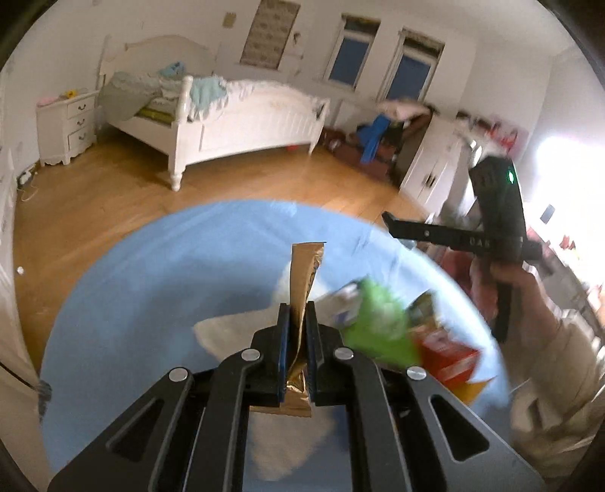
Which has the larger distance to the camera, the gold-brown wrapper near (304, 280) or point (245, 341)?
point (245, 341)
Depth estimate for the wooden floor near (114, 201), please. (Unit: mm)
1077
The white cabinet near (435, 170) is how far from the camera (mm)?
2120
